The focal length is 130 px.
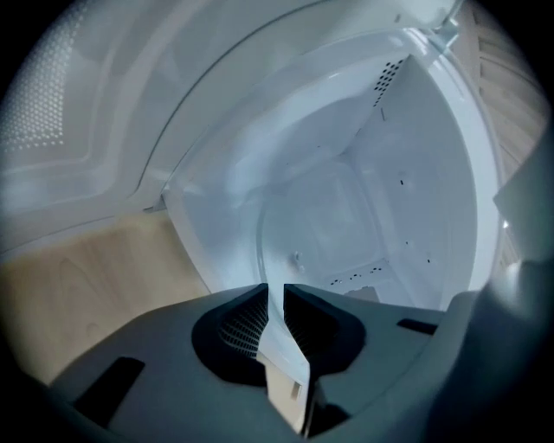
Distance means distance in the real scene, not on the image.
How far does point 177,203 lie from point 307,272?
0.258 meters

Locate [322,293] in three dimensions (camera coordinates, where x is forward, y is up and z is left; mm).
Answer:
(79, -48, -30)

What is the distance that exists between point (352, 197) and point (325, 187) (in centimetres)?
6.9

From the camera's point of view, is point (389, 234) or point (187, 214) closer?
point (187, 214)

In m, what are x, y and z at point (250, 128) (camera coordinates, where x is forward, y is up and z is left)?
(0.062, 0.051, 0.015)

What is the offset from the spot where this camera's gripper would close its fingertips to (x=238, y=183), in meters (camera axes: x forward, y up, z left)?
(0.032, 0.096, 0.052)

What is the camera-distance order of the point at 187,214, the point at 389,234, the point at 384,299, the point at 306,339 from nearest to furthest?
the point at 306,339
the point at 187,214
the point at 384,299
the point at 389,234

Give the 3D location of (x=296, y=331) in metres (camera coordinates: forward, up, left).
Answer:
(0.085, -0.086, -0.015)

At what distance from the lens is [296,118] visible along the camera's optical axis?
71mm

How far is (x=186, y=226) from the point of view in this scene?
3.66 inches

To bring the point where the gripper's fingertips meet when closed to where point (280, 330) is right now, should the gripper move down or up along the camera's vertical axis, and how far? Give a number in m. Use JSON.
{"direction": "down", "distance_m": 0.082}

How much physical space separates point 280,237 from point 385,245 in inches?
9.88

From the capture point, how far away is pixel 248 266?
139 mm

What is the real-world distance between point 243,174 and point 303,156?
0.128 metres

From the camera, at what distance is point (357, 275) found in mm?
291

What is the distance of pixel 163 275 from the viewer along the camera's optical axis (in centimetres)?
9.3

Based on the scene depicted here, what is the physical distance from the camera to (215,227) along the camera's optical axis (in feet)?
0.379

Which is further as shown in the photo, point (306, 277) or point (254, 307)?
point (306, 277)

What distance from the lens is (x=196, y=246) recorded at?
0.095 metres

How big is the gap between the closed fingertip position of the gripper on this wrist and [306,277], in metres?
0.167

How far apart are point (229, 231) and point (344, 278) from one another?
317 mm

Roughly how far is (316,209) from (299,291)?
0.248 metres

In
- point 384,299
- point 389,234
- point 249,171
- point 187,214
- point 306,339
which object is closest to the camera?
point 306,339

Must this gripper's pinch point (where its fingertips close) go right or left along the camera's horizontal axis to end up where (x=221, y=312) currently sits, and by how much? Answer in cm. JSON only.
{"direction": "left", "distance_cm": 3.9}

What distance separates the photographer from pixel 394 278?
21.6 cm

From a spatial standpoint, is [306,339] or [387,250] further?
[387,250]

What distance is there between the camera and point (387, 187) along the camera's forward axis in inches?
6.94
